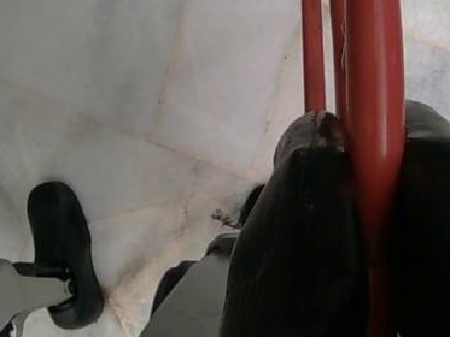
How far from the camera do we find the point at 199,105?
2.175ft

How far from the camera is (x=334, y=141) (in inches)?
2.86

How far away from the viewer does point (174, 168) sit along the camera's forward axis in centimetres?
67.5

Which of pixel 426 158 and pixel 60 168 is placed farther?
pixel 60 168

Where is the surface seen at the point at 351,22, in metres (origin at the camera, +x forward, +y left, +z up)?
(0.071, -0.019, 0.022)

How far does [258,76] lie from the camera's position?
0.65 meters

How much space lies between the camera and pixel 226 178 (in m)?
0.66

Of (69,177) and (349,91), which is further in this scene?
(69,177)

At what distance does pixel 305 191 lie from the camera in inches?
2.46

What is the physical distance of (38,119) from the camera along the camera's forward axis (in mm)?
704

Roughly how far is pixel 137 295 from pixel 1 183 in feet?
0.79

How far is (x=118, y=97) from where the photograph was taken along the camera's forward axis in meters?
0.68

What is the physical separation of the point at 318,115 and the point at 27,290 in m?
0.54

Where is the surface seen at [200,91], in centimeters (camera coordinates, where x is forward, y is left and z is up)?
(66.1, 3.2, 10.5)

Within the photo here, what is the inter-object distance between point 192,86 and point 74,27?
0.18 metres

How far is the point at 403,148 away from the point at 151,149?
621mm

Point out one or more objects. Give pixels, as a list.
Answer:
- red hanger (371, 15)
